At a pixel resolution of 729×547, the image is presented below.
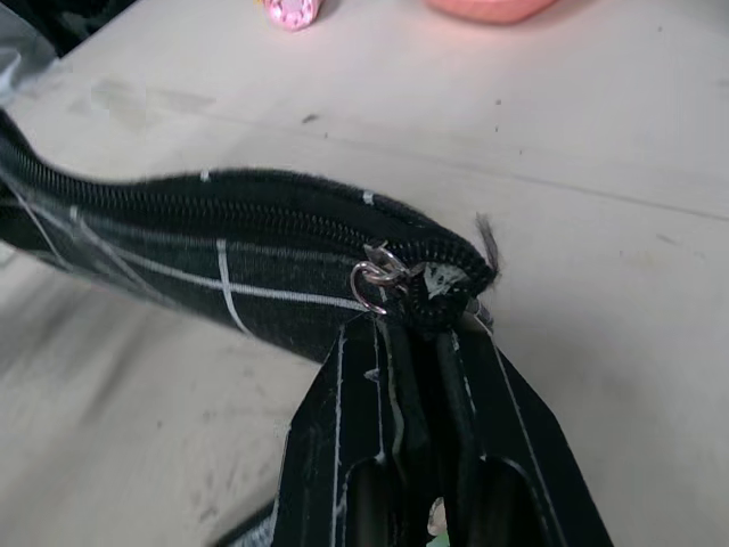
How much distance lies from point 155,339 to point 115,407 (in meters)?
0.039

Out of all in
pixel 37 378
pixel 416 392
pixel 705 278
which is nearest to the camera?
pixel 416 392

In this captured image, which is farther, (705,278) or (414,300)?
(705,278)

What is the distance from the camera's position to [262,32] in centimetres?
42.4

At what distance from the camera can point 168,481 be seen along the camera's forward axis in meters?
0.194

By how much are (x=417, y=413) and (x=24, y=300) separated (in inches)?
13.04

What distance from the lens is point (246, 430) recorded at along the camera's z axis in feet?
0.647

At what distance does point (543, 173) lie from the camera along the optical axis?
0.230m

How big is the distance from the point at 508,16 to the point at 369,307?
304 millimetres

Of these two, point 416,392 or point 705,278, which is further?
point 705,278

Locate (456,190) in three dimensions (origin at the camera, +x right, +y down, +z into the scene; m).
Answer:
(0.051, -0.045, 0.241)

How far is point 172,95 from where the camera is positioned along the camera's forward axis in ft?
1.325

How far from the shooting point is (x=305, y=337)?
11.3cm

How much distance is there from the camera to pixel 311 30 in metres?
0.395

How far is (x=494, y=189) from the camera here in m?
0.234

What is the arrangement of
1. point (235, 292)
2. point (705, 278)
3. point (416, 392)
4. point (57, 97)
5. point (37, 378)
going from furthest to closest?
point (57, 97)
point (37, 378)
point (705, 278)
point (235, 292)
point (416, 392)

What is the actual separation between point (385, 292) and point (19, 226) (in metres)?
0.148

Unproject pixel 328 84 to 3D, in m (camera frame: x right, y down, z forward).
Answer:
(-0.024, -0.142, 0.336)

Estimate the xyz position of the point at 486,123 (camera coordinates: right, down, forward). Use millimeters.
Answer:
(74, -88, 263)

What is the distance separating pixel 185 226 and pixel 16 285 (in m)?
0.286

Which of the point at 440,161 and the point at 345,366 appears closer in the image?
the point at 345,366

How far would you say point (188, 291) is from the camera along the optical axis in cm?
12.3

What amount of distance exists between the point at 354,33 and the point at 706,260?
0.307 m
